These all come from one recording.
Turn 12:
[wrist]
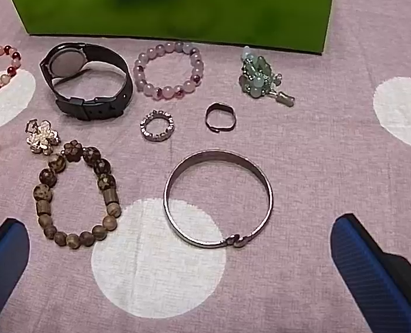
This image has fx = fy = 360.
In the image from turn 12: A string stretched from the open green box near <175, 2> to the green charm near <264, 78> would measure 8.8 cm.
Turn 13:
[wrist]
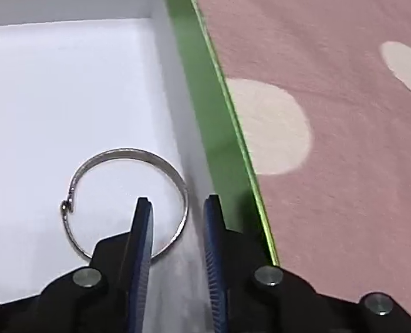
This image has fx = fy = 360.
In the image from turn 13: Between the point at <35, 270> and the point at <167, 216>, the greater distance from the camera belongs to the point at <167, 216>.
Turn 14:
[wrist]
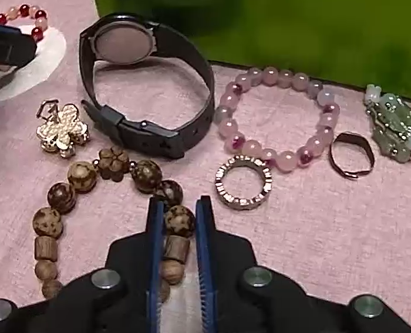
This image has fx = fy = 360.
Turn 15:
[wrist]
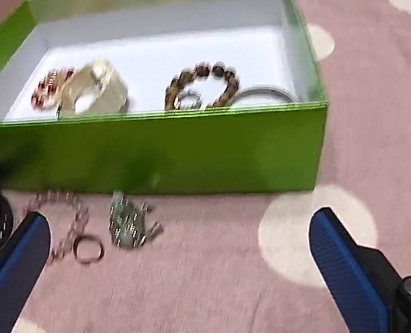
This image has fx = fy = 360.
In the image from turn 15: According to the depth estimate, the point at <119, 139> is 19.5 cm from the camera.
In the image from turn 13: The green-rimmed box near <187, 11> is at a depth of 15.9 cm.
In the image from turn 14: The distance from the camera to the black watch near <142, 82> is 17.2 cm.
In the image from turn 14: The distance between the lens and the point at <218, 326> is 6.8 cm.
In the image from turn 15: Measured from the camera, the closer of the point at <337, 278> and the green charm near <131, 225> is the point at <337, 278>.
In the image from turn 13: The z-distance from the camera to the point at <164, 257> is 16.6 cm.
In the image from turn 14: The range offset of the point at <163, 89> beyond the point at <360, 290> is 5.2 cm.
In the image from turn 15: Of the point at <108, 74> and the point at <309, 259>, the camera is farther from the point at <108, 74>.
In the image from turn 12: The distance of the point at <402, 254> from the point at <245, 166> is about 10.8 cm.
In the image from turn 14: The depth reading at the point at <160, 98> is 16.6 cm.
